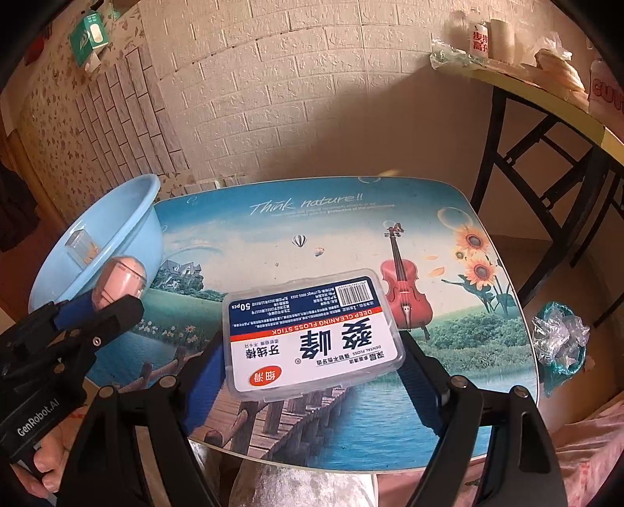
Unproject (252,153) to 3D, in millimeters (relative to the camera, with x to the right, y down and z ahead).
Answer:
(-213, -403, 753)

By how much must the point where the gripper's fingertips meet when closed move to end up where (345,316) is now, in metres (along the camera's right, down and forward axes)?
(0.013, -0.015, -0.025)

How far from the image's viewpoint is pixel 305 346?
0.097 meters

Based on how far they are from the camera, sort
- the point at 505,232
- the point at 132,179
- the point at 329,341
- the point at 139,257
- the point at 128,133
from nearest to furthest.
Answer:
the point at 329,341, the point at 139,257, the point at 132,179, the point at 128,133, the point at 505,232

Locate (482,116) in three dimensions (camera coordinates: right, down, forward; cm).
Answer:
(53.6, -47.9, 49.4)

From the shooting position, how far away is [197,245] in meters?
0.282

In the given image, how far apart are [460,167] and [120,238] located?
2.959 feet

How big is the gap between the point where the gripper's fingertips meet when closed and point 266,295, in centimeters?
3.8

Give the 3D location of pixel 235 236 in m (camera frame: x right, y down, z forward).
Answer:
(-0.095, -0.039, 0.283)

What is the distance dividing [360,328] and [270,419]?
103 mm

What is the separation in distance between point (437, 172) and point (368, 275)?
78.4cm

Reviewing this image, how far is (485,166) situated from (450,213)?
0.494m

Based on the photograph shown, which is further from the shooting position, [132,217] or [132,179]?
[132,179]

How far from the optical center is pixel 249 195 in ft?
1.143

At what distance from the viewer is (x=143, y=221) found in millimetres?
201

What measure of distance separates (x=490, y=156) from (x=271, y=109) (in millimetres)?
680

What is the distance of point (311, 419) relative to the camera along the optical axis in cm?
13.9

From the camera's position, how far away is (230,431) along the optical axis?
13.6 cm

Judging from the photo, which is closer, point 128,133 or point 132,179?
point 132,179

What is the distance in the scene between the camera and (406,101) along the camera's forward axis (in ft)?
1.761

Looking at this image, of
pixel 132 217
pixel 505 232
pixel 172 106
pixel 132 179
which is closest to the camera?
pixel 132 217

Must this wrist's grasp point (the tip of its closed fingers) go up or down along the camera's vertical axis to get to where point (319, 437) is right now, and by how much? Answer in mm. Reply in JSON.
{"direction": "down", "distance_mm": 76}

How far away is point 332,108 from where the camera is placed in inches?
23.64

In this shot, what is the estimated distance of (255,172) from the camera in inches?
32.06

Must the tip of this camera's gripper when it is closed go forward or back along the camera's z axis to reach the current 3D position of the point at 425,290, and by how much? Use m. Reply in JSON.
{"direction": "forward", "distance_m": 0.067}

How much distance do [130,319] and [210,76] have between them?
79.5 cm

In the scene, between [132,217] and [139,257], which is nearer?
[132,217]
